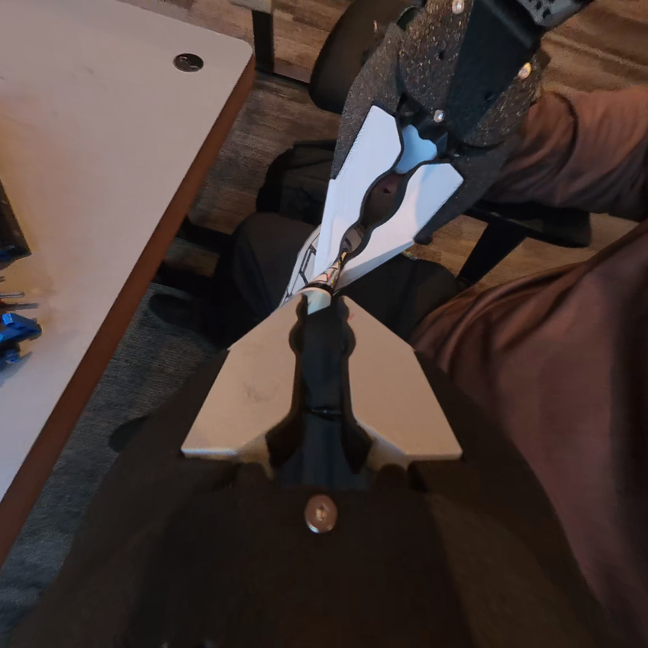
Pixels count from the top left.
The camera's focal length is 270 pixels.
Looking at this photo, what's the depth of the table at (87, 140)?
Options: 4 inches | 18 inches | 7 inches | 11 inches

11 inches

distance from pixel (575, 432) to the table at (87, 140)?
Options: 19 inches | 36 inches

19 inches

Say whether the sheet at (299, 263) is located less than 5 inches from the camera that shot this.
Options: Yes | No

No

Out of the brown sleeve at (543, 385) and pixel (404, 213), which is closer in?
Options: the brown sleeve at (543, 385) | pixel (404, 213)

pixel (404, 213)

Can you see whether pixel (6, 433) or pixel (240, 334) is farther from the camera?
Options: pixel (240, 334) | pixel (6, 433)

pixel (240, 334)

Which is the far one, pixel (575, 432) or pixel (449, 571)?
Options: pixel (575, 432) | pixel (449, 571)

pixel (575, 432)

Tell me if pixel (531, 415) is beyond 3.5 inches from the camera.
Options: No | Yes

Yes

